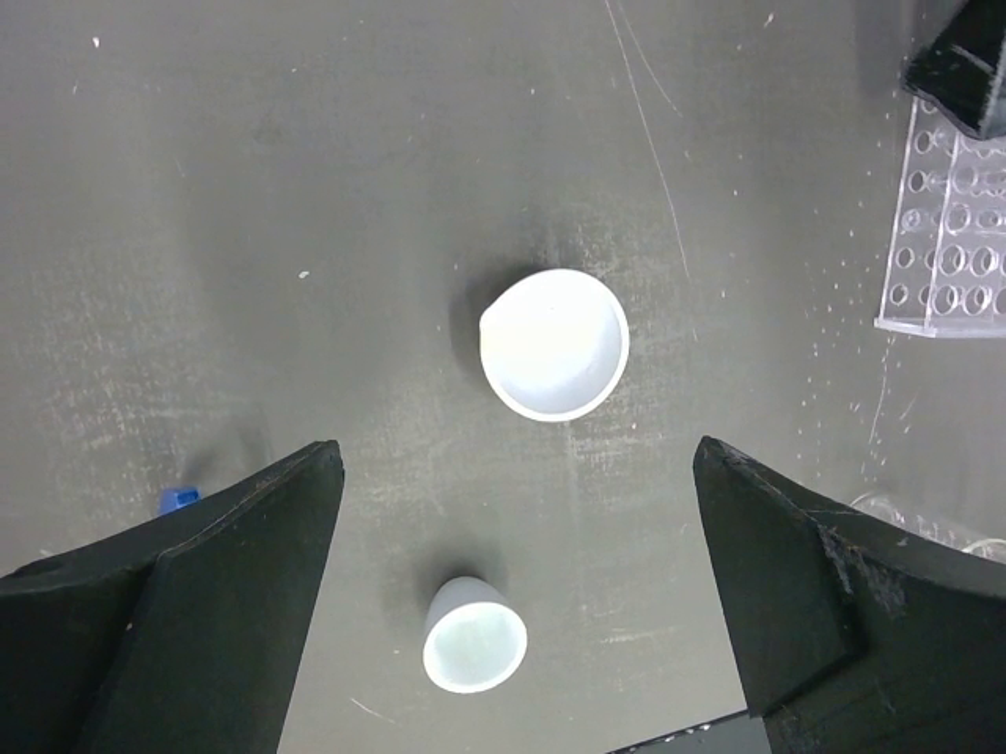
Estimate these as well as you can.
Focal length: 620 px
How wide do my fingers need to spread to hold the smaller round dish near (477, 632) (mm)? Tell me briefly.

Approximately 45 millimeters.

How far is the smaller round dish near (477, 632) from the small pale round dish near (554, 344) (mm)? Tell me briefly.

Close to 135 millimeters.

